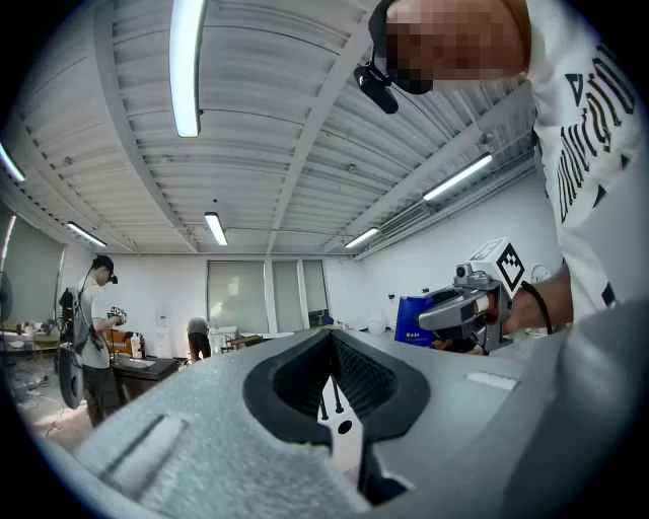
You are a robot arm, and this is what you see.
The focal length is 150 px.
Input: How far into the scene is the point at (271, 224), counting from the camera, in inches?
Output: about 122.5 inches
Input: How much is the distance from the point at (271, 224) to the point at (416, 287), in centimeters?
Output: about 396.5 centimeters
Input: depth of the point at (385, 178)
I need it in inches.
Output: about 86.9 inches
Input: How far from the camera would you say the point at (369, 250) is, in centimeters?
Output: about 479.9 centimeters
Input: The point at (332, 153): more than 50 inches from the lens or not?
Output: yes
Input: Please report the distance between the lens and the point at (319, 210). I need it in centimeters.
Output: about 290.9 centimeters
